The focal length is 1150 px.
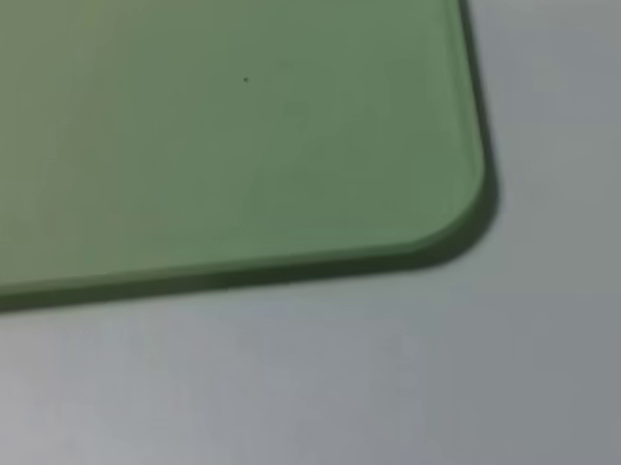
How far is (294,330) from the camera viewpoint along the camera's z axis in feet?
1.287

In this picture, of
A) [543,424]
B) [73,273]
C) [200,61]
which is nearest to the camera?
[543,424]

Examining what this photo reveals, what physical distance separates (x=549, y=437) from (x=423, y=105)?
13.6 cm

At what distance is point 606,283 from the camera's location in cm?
38.8

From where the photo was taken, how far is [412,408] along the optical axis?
373mm

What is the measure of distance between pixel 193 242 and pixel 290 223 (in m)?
0.034

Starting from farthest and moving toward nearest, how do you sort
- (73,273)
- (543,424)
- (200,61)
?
(200,61)
(73,273)
(543,424)

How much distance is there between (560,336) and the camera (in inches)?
14.97

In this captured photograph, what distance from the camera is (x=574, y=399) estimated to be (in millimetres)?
368

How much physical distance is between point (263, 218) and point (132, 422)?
0.273 ft

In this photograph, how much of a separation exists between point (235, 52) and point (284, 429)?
0.157 m

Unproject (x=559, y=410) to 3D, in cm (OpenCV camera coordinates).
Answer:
(7.9, 5.7, 36.7)

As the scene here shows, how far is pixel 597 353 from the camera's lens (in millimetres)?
375

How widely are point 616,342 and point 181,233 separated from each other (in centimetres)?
15.5

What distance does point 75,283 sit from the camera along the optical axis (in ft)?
1.332

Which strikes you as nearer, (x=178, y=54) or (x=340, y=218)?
(x=340, y=218)

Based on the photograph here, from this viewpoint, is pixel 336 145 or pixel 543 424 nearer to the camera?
pixel 543 424

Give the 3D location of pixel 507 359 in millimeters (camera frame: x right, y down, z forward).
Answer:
(65, 42, 378)

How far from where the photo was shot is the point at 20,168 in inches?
17.17

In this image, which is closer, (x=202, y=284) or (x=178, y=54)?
(x=202, y=284)

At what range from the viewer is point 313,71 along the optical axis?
44.7 centimetres

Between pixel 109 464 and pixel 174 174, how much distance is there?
0.356 feet

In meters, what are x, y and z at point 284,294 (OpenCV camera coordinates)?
(-0.009, 0.021, 0.400)
